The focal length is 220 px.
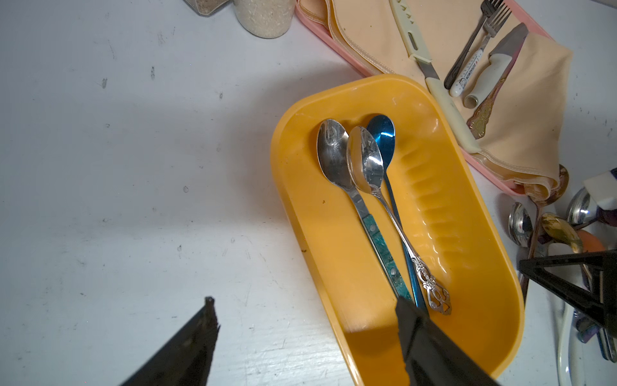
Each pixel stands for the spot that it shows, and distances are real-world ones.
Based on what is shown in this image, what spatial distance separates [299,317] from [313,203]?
0.102m

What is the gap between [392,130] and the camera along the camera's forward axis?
0.707 ft

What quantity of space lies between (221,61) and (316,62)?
103mm

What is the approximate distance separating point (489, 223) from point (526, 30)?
0.334m

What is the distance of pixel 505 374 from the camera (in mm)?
247

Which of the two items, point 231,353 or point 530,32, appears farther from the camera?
point 530,32

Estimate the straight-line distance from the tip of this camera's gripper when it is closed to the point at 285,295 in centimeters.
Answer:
11.8

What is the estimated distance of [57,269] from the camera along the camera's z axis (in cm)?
16.7

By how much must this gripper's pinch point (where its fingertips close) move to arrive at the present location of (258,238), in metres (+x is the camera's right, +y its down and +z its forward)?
(-0.045, -0.006, 0.110)

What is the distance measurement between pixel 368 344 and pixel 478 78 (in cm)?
33.4

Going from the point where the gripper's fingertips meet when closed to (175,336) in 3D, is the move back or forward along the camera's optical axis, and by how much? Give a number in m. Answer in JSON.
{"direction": "back", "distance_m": 0.024}

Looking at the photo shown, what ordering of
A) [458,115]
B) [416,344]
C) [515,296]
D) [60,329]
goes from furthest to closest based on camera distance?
[458,115]
[515,296]
[60,329]
[416,344]

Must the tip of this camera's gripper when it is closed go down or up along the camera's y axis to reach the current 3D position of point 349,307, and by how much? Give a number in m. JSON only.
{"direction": "down", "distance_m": 0.060}

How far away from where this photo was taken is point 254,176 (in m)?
0.213

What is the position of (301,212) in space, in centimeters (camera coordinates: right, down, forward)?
(-0.4, 2.3, 21.5)

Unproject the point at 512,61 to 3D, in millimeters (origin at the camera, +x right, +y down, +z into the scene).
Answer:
(297, -170, 309)

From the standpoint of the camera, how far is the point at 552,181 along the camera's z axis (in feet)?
0.823

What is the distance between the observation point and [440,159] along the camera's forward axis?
210 mm

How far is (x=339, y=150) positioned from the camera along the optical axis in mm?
205

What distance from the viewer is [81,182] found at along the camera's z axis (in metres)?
0.179

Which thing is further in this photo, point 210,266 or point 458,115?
point 458,115

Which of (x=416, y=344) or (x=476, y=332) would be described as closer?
(x=416, y=344)

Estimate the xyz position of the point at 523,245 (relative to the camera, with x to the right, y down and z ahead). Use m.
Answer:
(0.276, 0.069, 0.273)

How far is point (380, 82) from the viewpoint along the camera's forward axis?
0.187 meters

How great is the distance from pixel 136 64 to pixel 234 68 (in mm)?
88

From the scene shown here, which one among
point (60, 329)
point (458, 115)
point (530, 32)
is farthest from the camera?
point (530, 32)

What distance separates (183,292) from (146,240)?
0.052m
